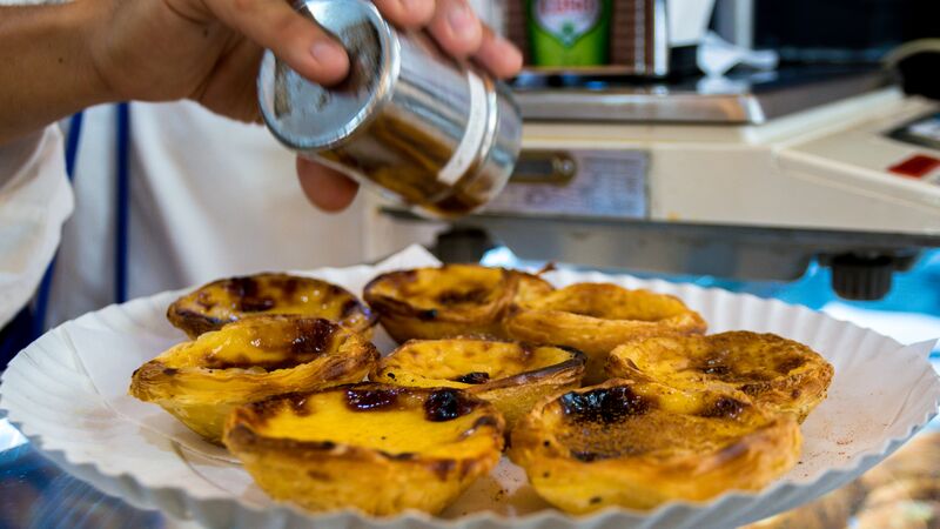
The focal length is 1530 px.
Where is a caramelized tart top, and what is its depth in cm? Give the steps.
Pixel: (375, 421)
Opposite edges: (229, 419), (502, 423)
Size in pixels = √((502 - 229)² + (423 - 419)²) = 273 px
Physical size ≈ 7.8 cm
Depth = focal length · physical size / size in pixels = 1530 · 7.8 / 273 = 43.7 cm
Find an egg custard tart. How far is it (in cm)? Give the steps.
Pixel: (649, 447)
Opposite edges: (510, 449), (799, 442)
Size in pixels = √((799 - 510)² + (449 - 442)²) = 289 px
Physical size ≈ 8.0 cm
Depth = focal length · physical size / size in pixels = 1530 · 8.0 / 289 = 42.4 cm
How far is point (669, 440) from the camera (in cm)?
42.8
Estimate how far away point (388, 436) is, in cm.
43.1
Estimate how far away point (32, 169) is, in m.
0.657
